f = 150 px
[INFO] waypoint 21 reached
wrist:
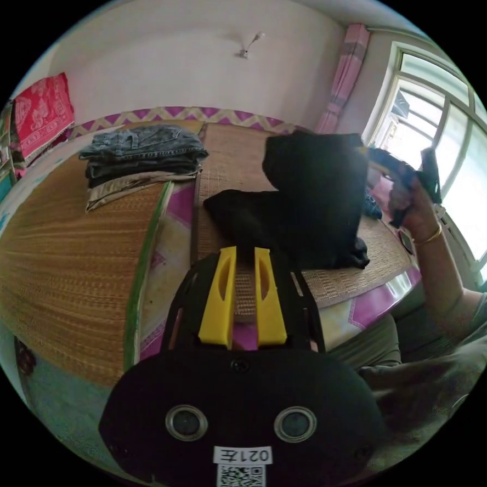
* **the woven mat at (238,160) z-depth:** 26.0 in
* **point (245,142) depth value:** 38.5 in
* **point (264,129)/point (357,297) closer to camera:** point (357,297)
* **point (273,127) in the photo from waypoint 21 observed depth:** 62.8 in
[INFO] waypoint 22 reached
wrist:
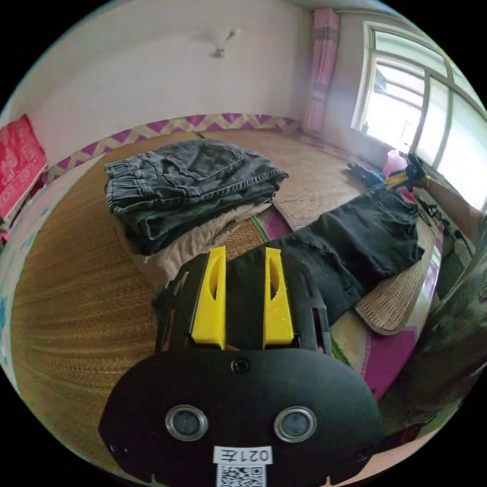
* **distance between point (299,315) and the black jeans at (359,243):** 14.6 in
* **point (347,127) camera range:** 47.8 in
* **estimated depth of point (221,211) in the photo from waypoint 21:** 14.1 in
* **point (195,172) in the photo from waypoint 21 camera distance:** 18.5 in
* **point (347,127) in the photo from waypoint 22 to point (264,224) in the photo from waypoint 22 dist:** 72.9 in
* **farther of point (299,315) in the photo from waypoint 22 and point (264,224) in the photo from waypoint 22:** point (264,224) in the photo from waypoint 22
